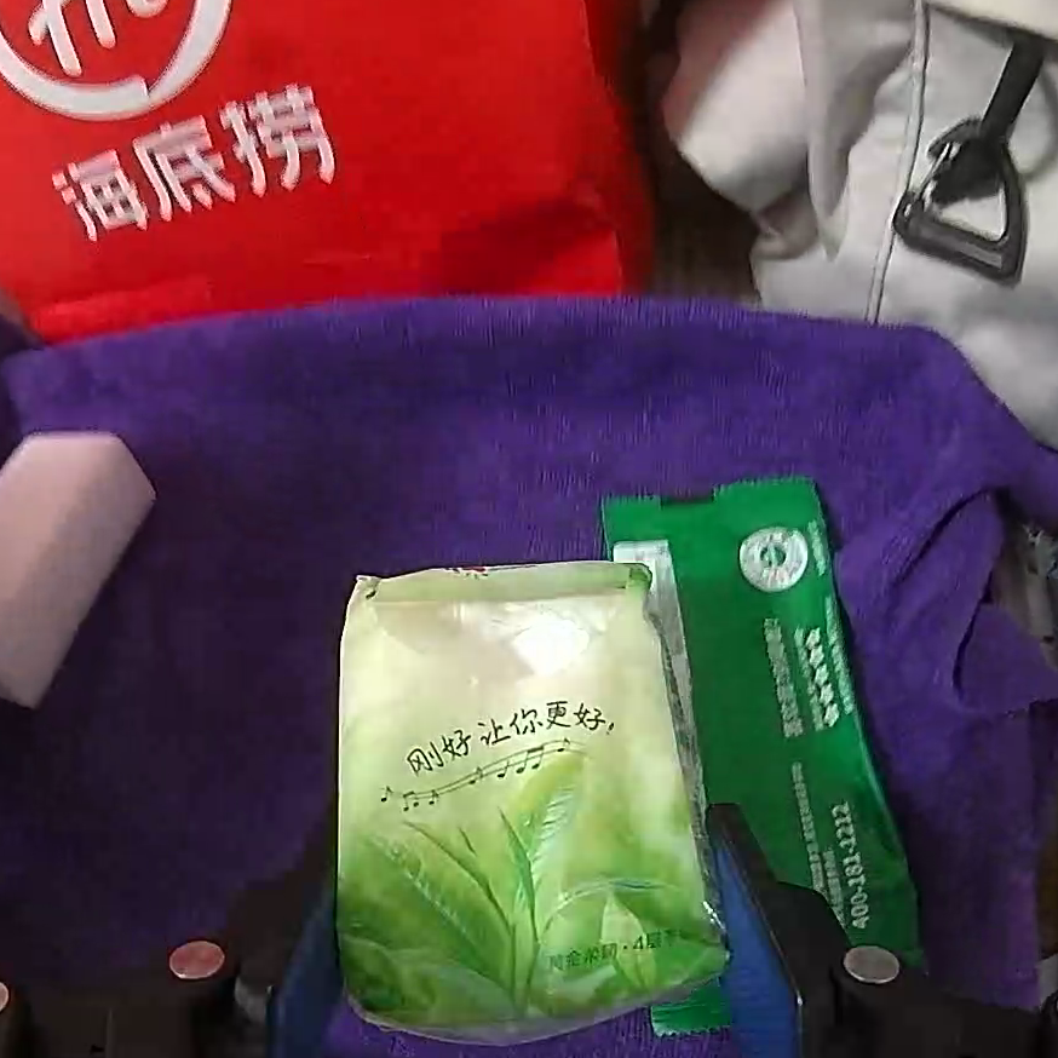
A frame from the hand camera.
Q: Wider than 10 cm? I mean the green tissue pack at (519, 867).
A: no
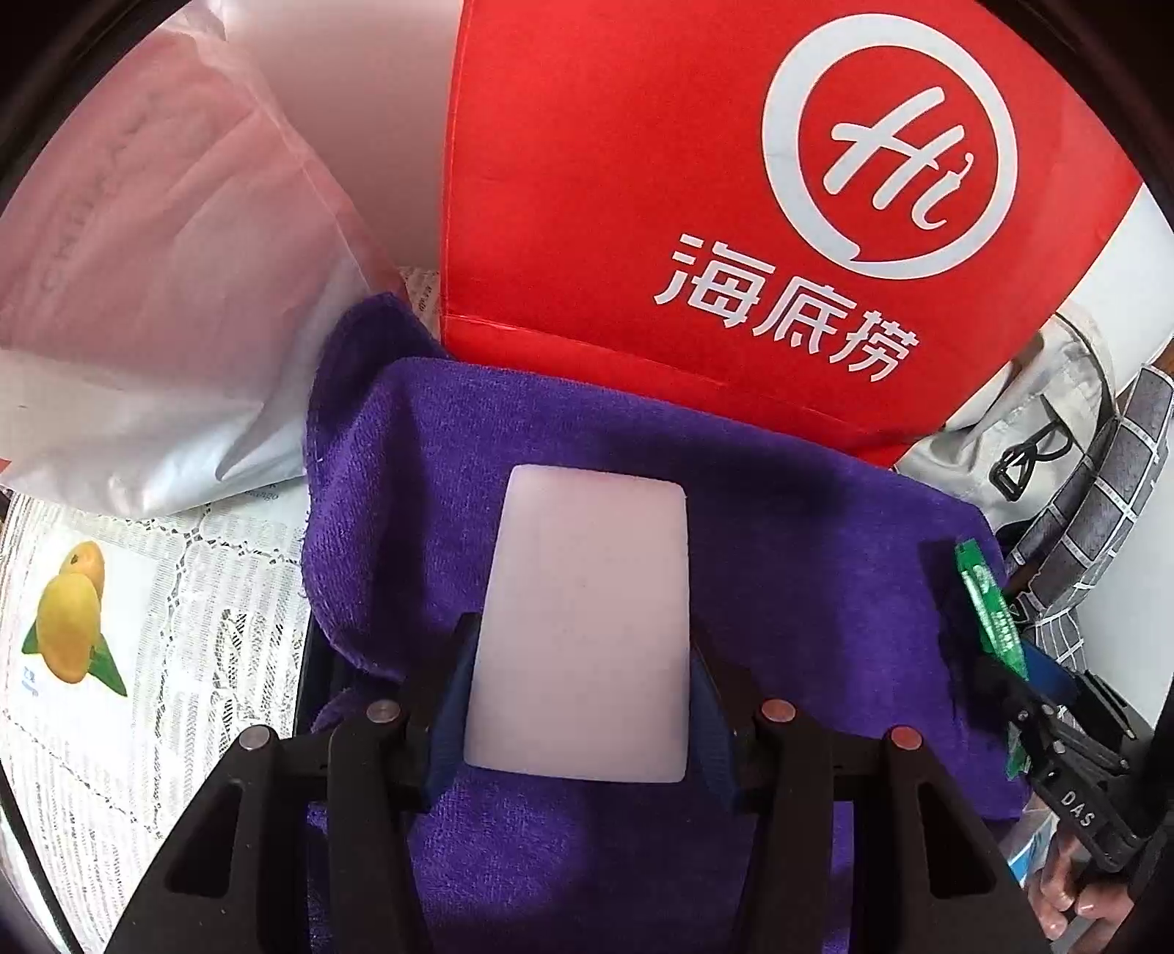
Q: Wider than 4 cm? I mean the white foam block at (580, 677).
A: yes
